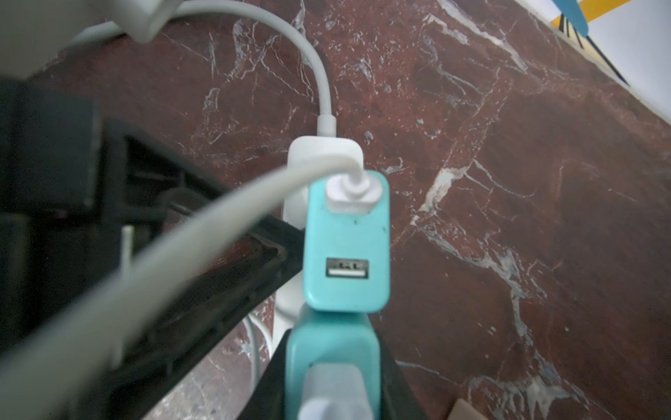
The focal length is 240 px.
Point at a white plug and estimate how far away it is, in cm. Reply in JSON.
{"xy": [352, 194], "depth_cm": 6.8}
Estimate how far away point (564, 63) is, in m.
0.18
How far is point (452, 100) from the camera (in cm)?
16.7
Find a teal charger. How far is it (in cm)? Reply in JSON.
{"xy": [346, 257], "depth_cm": 6.8}
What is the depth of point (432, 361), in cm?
13.2
